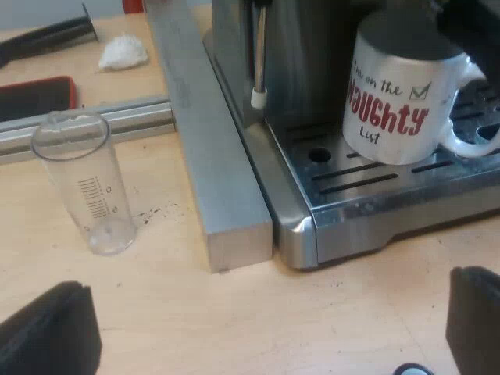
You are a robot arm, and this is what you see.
Set the gripper width for the white crumpled wad @ x=123, y=51: how wide is it? Use inches. No need to be exact. Spell it out.
Two inches.

Who's closer to the camera, the black handle @ x=47, y=35 or the steam wand @ x=258, y=55?
The steam wand.

How far away from the viewer does the white mug @ x=398, y=86 sit? Use inches. No need to be exact. Spell it out.
Thirteen inches.

Given the white crumpled wad @ x=123, y=51 and the espresso machine @ x=305, y=47, return the one farther from the camera.
The white crumpled wad.

